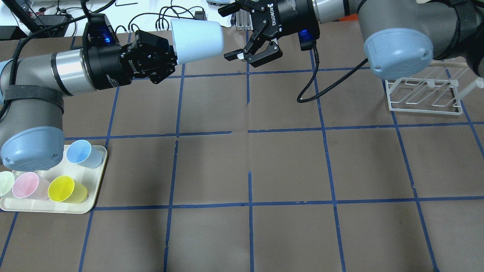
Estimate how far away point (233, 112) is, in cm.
91.6
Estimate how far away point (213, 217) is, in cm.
77.4
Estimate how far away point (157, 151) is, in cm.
87.3
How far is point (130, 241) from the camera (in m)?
0.76
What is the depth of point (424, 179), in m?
0.79
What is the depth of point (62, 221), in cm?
79.5
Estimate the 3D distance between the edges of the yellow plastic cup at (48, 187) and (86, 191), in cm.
9.8
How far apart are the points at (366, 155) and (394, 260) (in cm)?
29.8
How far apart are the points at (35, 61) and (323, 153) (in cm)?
73.9
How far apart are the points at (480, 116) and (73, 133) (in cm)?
136.5
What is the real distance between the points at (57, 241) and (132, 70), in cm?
61.6
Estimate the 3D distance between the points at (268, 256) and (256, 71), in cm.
62.9
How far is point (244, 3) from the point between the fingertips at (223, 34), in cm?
6.7
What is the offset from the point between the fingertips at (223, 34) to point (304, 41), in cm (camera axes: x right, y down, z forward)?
15.3, 1.3, -0.1
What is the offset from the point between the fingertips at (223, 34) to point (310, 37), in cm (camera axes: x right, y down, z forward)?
16.6, 0.5, -0.1
